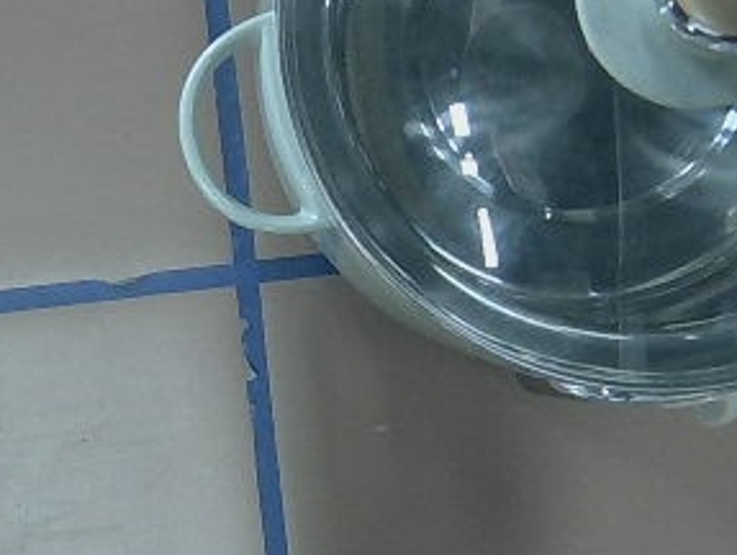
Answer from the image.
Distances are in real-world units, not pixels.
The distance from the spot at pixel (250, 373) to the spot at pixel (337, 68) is 164 mm.
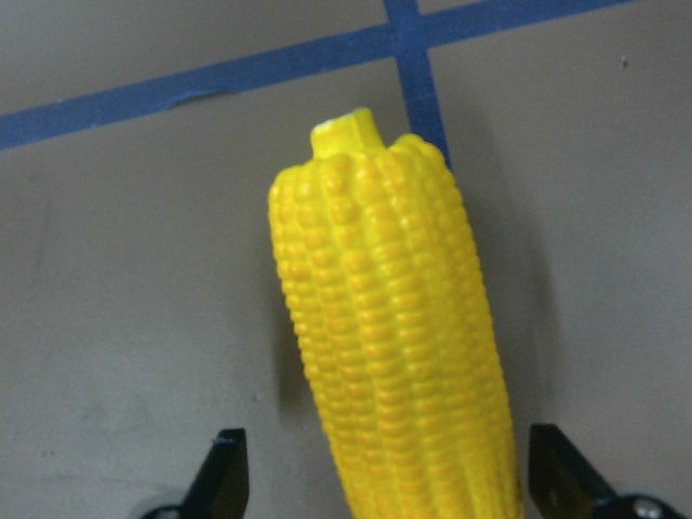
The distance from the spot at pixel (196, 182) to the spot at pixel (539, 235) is 108 mm.
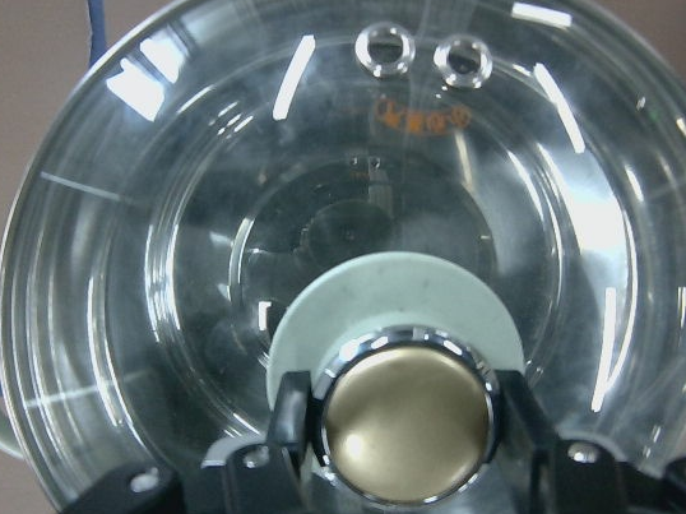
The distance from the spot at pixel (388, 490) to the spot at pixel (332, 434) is 19 mm.
